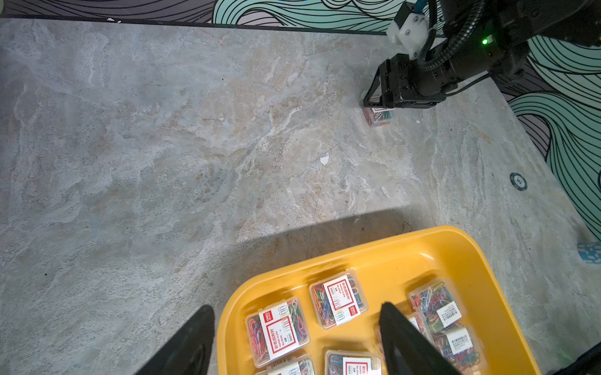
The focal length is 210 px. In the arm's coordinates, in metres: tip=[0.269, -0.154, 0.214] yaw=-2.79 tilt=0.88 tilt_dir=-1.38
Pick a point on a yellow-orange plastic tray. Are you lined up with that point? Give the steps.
Yellow-orange plastic tray: pixel (406, 256)
Where the gripper would land, going straight down: (266, 294)
Gap right in the image ≈ 0.219 m
Gap up in the image ≈ 0.050 m
Image right, in the arm's axes = (cos(yaw), sin(yaw)) = (cos(-2.79), sin(-2.79)) = (-0.939, -0.344)
Image up, in the arm's axes = (-sin(yaw), cos(yaw)) = (0.344, -0.939)
Move = gap right * image right + gap up * image up = 0.219 * (-0.939, -0.344) + 0.050 * (0.344, -0.939) = (-0.188, -0.122) m
New position = tip + move = (0.269, -0.154) + (-0.188, -0.122) = (0.081, -0.276) m
Distance to move = sqrt((-0.188)^2 + (-0.122)^2) = 0.224 m
Lined up (within 0.02 m)? 0.224 >= 0.02, so no
